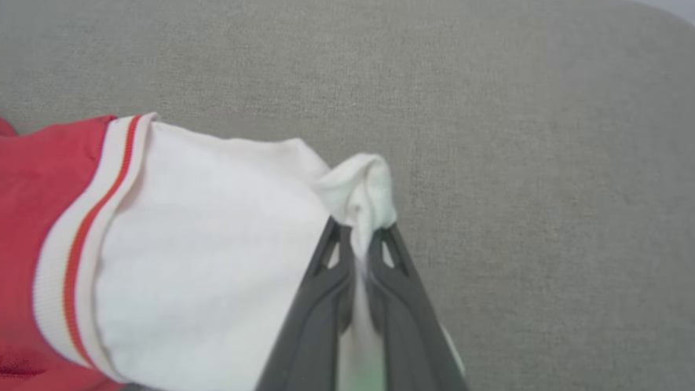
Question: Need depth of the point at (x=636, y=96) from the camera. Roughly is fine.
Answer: 270 millimeters

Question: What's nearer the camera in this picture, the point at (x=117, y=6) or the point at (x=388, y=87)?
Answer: The point at (x=388, y=87)

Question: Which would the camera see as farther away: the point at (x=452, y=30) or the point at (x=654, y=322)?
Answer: The point at (x=452, y=30)

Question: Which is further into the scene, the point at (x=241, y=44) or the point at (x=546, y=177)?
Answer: The point at (x=241, y=44)

